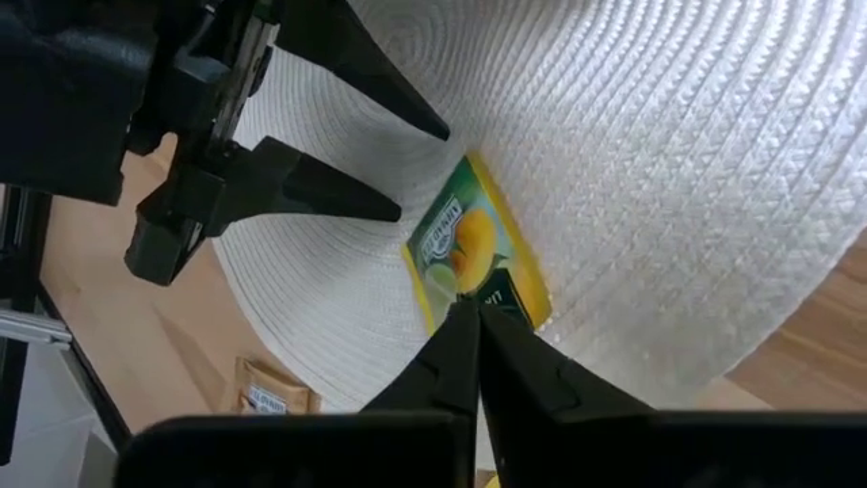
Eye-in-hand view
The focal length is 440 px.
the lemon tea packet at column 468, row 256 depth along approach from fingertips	0.07 meters
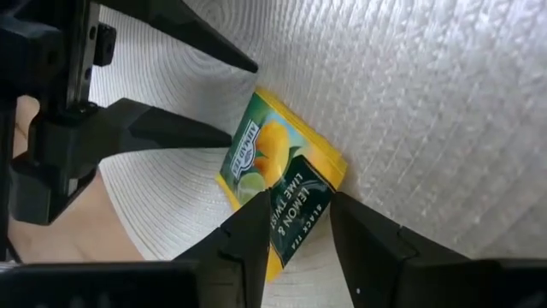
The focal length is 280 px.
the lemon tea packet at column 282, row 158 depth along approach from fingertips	0.03 meters
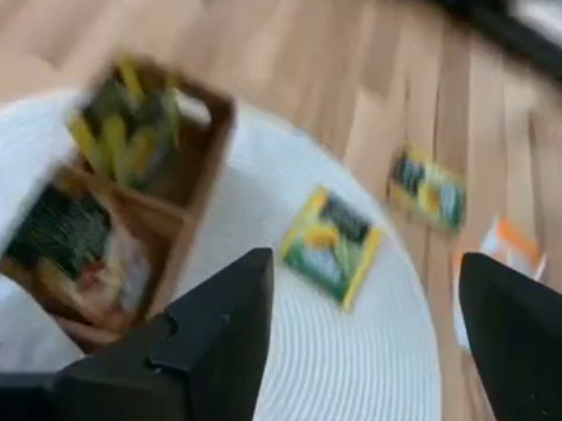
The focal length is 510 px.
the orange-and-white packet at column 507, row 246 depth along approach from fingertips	0.33 meters
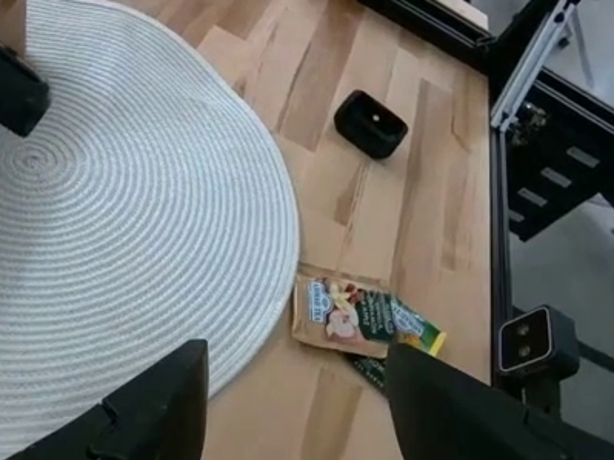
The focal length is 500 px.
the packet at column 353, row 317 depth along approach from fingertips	0.21 meters
